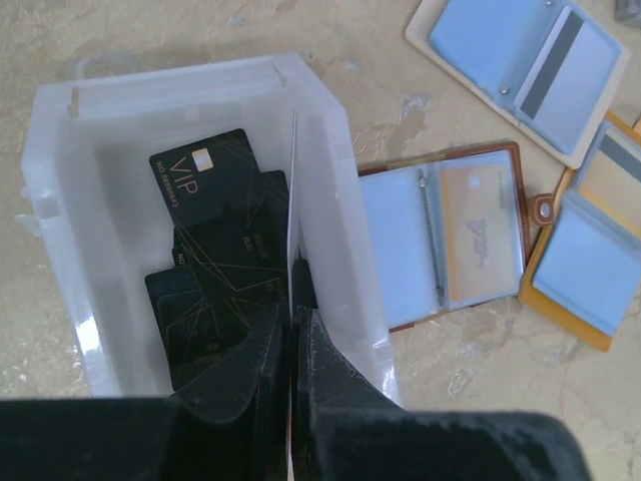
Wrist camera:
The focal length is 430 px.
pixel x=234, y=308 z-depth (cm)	24
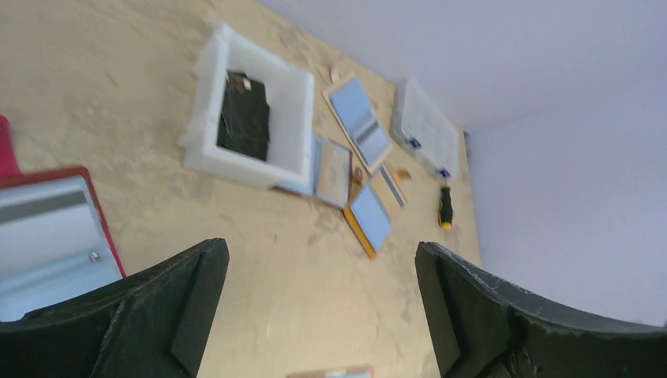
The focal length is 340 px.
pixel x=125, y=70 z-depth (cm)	34
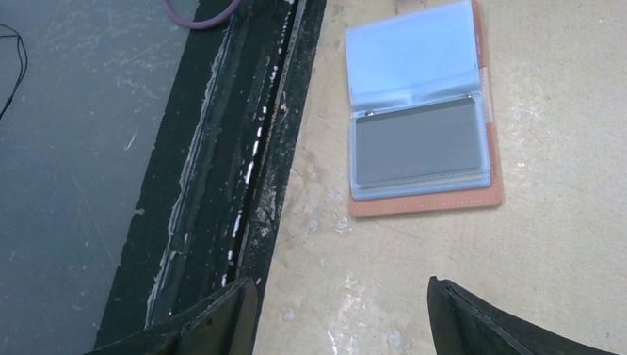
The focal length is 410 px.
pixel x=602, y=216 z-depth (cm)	23
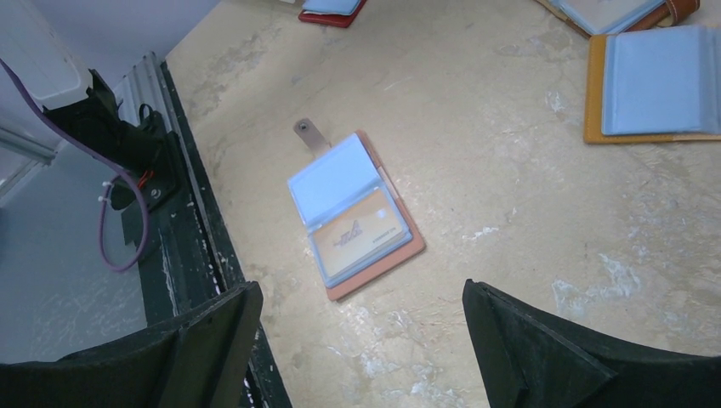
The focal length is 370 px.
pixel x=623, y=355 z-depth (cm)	7
